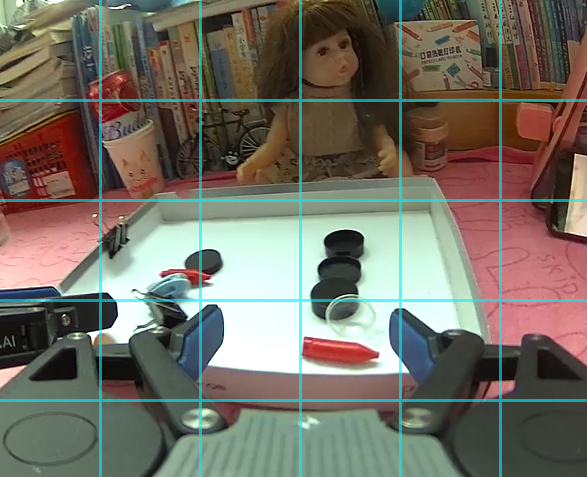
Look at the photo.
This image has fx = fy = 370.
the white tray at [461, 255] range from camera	231 millimeters.
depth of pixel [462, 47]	409 millimeters.
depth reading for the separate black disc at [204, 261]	312 millimeters.
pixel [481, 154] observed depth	446 millimeters.
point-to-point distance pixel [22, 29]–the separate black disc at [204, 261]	627 millimeters.
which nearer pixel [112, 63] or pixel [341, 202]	Pixel [341, 202].
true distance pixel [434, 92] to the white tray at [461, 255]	302 millimeters.
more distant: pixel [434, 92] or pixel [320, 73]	Pixel [434, 92].
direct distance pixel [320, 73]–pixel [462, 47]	214 millimeters.
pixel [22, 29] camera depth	478 millimeters.
